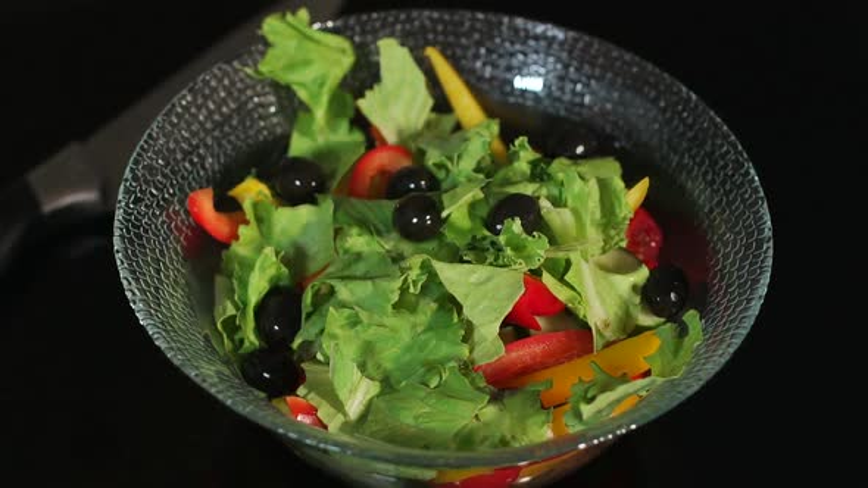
Tell me: the green lettuce leaf seen at column 314, row 88 or the sliced vegetable seen at column 583, row 368, which is nearer the camera?
=> The sliced vegetable.
Tell me: the bowl rim or pixel column 63, row 232, which is nearer the camera?
=> The bowl rim.
Depth reading at pixel column 749, row 241? (in centimeters)
=> 61.8 centimetres.
What distance separates the salad in bowl seen at column 434, row 262 from the camera? (in centimeters)
=> 57.8 centimetres.
Roughly how far is pixel column 147, row 300 from the green lettuce leaf seen at column 314, row 88 in the actual scene? (in centimeters)
=> 13.1 centimetres.
Estimate the true distance between the black olive seen at column 278, row 316 and the salad in bowl seen at column 434, row 262. (in centimeters)
=> 6.0 centimetres.
Tell me the distance between the camera and the black olive seen at column 278, row 316. (in centimeters)
=> 59.7 centimetres.
